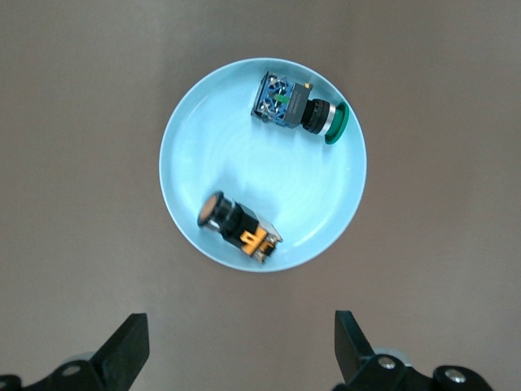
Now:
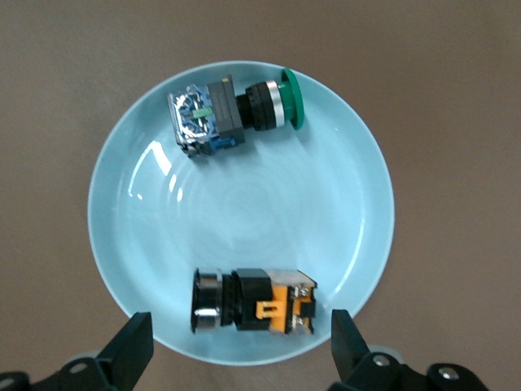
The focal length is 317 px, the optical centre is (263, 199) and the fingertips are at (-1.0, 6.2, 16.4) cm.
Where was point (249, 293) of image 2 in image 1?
[244, 223]
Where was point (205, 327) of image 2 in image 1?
[208, 228]
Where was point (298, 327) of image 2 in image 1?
[257, 256]
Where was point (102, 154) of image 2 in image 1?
[201, 80]
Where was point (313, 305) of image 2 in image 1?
[272, 250]
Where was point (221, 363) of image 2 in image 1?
[200, 250]
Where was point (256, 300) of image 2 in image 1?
[245, 229]
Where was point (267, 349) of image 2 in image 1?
[229, 257]
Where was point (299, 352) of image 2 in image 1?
[245, 269]
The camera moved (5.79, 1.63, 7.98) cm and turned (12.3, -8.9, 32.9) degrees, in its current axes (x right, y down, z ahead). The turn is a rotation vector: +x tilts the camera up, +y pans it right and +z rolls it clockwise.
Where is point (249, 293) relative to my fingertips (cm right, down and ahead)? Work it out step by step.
In image 1: (244, 223)
Lens distortion: small
Without the rotation = (244, 223) rotated by (-12.3, 8.9, -32.9) degrees = (328, 283)
Parallax in x = 328 − 249 = 79 px
Pixels from centre = 328 − 263 = 65 px
Depth = (focal length × move right − pixels from centre × move ahead) ÷ parallax = (317 × 5.79 − 65 × 7.98) ÷ 79 = (1835.43 − 518.7) ÷ 79 = 1316.73 ÷ 79 = 16.7 cm
Right of the camera = (x − centre x) × depth ÷ focal length = (249 − 263) × 16.7 ÷ 317 = -0.7 cm
Down from the camera = (y − centre y) × depth ÷ focal length = (293 − 199) × 16.7 ÷ 317 = 5.0 cm
Offset = (right, down, depth) − fingertips = (-0.7, 5.0, 16.7) − (-1.0, 6.2, 16.4) = (0.3, -1.2, 0.3) cm
Is that point where the fingertips would close? maybe
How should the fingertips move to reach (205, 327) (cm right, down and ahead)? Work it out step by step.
In image 1: (208, 228)
Lens distortion: small
Without the rotation = (208, 228) rotated by (-12.3, 8.9, -32.9) degrees = (299, 308)
Parallax in x = 299 − 205 = 94 px
Pixels from centre = 299 − 263 = 36 px
Depth = (focal length × move right − pixels from centre × move ahead) ÷ parallax = (317 × 5.79 − 36 × 7.98) ÷ 94 = (1835.43 − 287.28) ÷ 94 = 1548.15 ÷ 94 = 16.5 cm
Right of the camera = (x − centre x) × depth ÷ focal length = (205 − 263) × 16.5 ÷ 317 = -3.0 cm
Down from the camera = (y − centre y) × depth ÷ focal length = (327 − 199) × 16.5 ÷ 317 = 6.7 cm
Offset = (right, down, depth) − fingertips = (-3.0, 6.7, 16.5) − (-1.0, 6.2, 16.4) = (-2.0, 0.5, 0.1) cm
Is that point where the fingertips would close? yes
